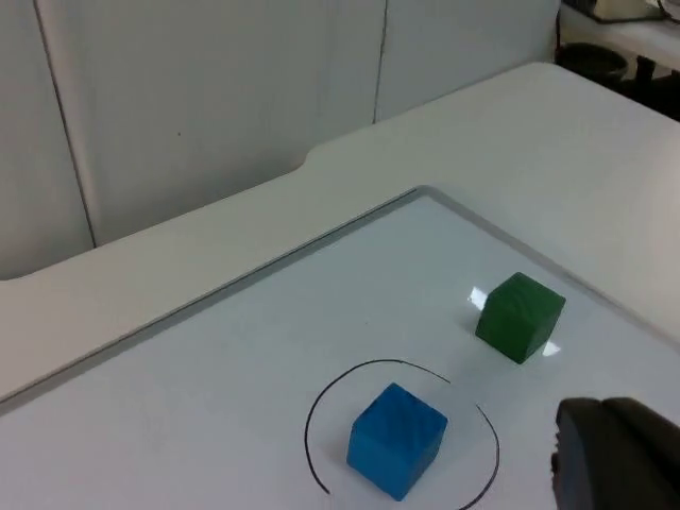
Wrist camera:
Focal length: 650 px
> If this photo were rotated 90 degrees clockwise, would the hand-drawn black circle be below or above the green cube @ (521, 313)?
Above
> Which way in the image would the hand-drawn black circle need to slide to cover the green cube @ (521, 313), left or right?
Right
